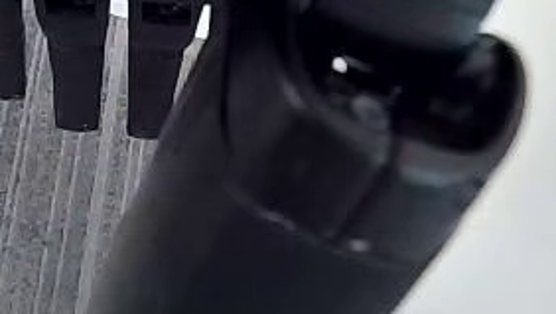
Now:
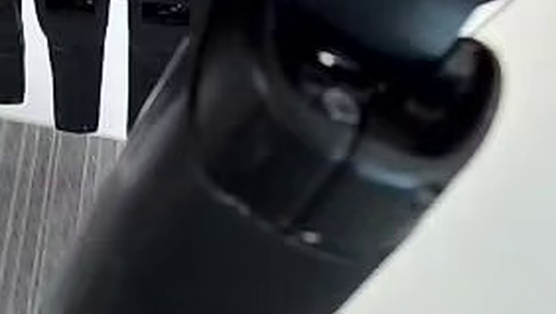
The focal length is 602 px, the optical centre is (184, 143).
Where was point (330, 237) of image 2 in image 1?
on the gripper
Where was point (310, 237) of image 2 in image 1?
on the gripper
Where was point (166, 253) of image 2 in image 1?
on the gripper
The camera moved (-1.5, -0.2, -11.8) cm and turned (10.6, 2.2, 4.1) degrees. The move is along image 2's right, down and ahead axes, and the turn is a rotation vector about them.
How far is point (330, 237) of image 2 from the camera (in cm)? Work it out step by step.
In image 1: it moves with the camera, so can't triangulate
Estimated depth ≈ 6.0 cm
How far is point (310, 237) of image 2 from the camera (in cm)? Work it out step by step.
In image 1: it moves with the camera, so can't triangulate
Estimated depth ≈ 6.0 cm
